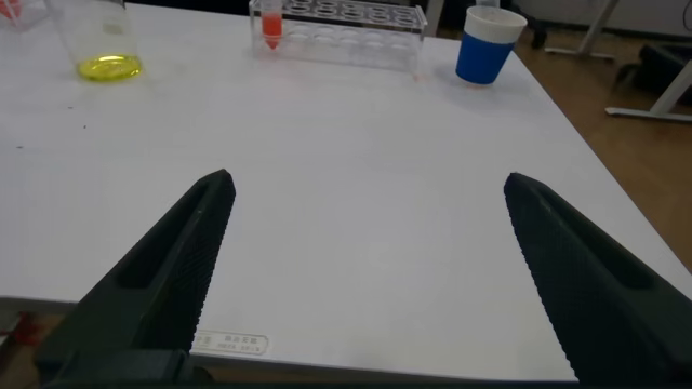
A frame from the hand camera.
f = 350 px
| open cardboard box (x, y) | Not in frame |
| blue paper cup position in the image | (489, 45) |
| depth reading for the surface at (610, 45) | 289.6 cm |
